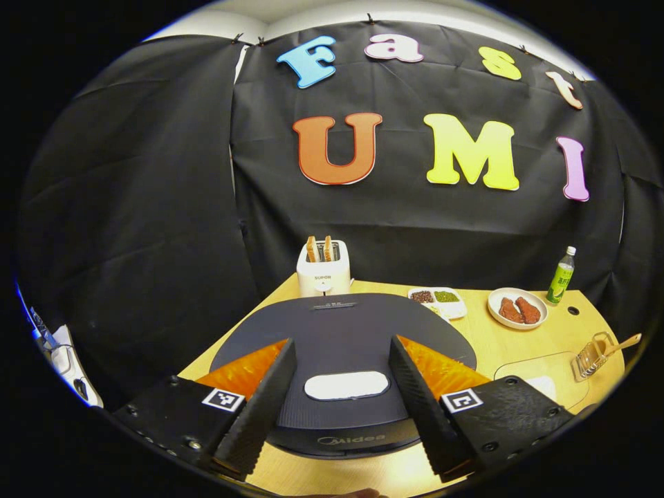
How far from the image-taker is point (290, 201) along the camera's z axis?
0.77 metres

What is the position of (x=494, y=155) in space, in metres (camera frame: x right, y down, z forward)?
(0.514, -0.347, 0.505)

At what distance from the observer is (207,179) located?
70.6 cm

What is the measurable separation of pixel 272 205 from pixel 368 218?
1.183ft

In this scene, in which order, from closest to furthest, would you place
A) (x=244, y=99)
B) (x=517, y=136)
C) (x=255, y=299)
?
(x=517, y=136) < (x=244, y=99) < (x=255, y=299)

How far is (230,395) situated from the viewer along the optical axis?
0.223 ft

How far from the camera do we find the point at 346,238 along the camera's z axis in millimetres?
750

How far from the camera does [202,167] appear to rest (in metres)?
0.68

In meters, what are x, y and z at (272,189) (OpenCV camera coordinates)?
(-0.226, -0.252, 0.775)

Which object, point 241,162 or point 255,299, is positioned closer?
point 241,162

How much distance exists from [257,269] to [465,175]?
902mm

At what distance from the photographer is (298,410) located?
10.0 cm

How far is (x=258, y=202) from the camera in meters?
0.83

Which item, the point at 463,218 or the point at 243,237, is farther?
the point at 243,237

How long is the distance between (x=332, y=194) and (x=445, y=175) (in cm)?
38.0

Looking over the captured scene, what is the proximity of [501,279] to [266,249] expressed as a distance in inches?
36.27

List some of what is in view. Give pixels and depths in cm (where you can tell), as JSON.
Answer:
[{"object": "white toaster", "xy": [324, 268], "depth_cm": 48.8}, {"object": "holder", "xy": [591, 348]}, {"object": "dark rice cooker lid", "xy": [342, 331]}, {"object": "green bottle", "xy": [560, 275]}]

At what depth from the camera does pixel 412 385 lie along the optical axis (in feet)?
0.30
